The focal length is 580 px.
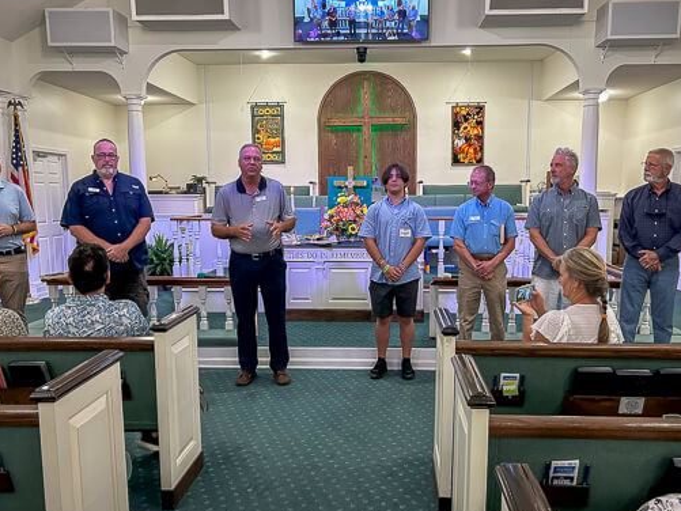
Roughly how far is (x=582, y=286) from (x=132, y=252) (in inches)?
109

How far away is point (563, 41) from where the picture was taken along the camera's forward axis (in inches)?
241

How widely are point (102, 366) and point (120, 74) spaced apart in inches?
215

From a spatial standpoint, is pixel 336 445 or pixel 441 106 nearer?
pixel 336 445

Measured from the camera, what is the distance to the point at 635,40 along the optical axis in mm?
5818

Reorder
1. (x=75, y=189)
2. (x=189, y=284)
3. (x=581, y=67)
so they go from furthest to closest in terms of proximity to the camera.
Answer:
(x=581, y=67)
(x=189, y=284)
(x=75, y=189)

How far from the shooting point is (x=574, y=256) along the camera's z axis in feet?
7.70

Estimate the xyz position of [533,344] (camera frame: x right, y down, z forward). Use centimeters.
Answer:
(75, 35, 222)

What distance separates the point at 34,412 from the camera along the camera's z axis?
1.68 metres

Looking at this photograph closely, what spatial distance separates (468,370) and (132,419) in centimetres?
154

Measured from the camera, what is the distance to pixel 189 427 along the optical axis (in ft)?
8.90

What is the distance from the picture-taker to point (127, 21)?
21.3ft

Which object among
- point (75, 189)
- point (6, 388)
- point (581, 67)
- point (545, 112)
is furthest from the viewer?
point (545, 112)

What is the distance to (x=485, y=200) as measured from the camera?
12.5 ft

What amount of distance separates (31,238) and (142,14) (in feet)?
9.84

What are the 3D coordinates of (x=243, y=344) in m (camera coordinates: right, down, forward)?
(-0.66, 0.61, 4.00)

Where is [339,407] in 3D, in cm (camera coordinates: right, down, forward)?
(-1, 94, 357)

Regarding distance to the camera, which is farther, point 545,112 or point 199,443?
point 545,112

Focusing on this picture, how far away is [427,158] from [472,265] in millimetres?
7238

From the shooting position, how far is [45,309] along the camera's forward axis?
21.8ft

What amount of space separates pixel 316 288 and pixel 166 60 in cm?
561

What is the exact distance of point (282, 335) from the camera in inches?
157

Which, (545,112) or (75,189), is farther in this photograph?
(545,112)
